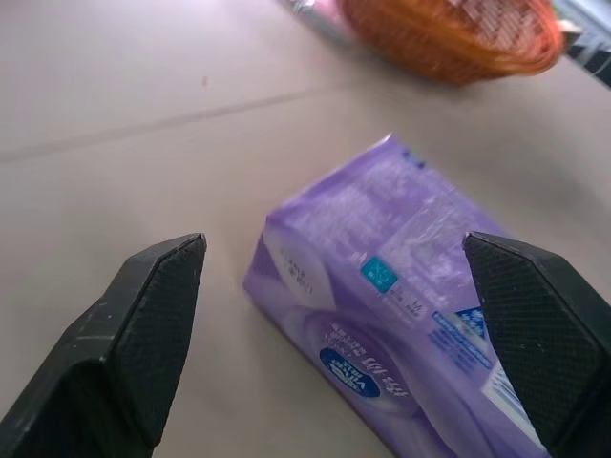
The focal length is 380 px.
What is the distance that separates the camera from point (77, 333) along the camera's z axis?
0.193ft

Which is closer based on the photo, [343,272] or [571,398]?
[571,398]

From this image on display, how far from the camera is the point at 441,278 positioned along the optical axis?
0.470 ft

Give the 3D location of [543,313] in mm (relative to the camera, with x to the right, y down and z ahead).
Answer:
(44, 15, 68)

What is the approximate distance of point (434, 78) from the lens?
1.213 ft

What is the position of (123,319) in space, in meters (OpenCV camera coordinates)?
(-0.030, 0.014, 0.061)

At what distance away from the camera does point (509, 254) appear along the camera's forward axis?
0.08m

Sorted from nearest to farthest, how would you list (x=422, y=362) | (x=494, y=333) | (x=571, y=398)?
1. (x=571, y=398)
2. (x=494, y=333)
3. (x=422, y=362)

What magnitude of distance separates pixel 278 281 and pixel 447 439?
0.09 meters

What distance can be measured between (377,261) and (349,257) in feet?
0.04

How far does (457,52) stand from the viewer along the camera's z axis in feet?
1.04

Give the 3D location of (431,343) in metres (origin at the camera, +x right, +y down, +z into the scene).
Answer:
(0.043, 0.039, 0.129)

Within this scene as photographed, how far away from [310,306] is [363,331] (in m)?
0.02

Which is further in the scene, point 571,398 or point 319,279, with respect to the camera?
point 319,279

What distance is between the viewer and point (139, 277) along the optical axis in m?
0.07

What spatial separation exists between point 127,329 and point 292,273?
92 mm

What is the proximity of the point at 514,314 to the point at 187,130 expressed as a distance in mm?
213

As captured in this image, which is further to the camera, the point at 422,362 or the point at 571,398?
the point at 422,362

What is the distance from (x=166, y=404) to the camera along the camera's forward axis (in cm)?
7.2

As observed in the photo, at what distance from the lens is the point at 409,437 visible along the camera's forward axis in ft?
0.49

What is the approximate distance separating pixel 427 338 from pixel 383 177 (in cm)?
7.2

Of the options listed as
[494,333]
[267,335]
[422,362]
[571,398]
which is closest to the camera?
[571,398]

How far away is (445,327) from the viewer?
13.2 cm
